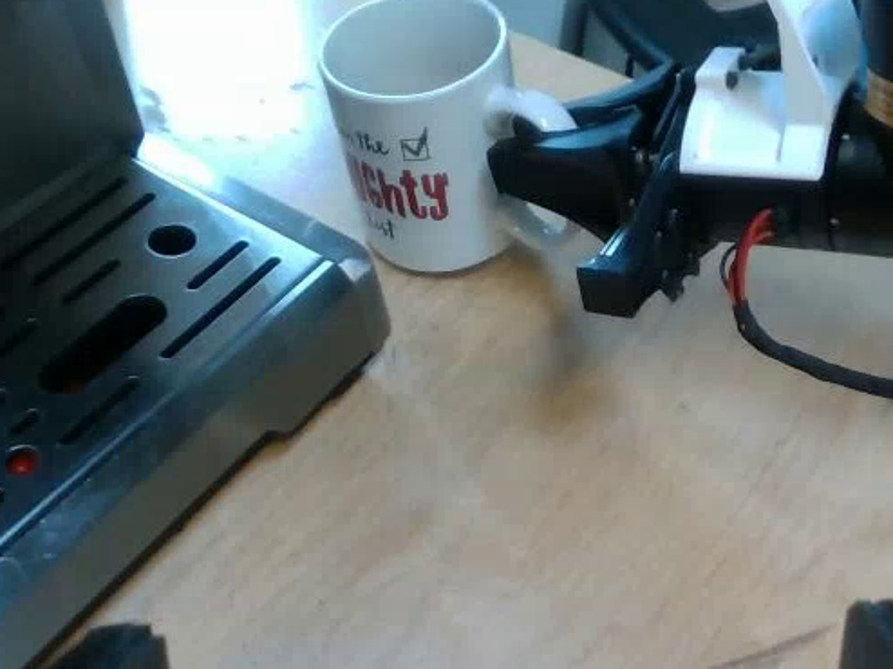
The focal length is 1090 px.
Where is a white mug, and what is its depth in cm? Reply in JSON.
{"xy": [416, 62], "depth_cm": 50.1}
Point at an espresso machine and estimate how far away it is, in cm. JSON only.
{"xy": [107, 324], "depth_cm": 40.1}
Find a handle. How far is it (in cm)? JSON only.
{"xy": [508, 105], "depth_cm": 44.5}
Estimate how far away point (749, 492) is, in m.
0.45
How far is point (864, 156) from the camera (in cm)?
34.6
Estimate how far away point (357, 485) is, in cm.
43.2
